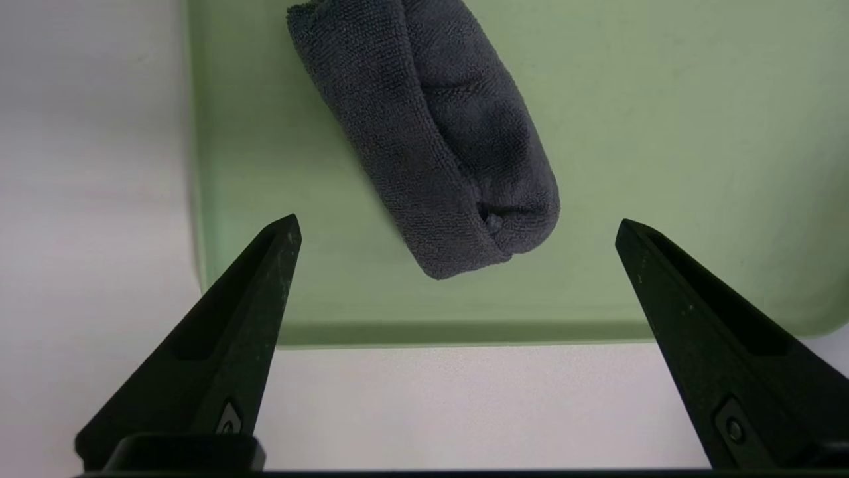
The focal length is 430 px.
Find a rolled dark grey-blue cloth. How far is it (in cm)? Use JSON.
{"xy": [430, 132], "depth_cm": 13.7}
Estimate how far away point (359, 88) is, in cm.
13.8
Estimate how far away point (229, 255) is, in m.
0.193
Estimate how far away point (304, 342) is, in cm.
21.6
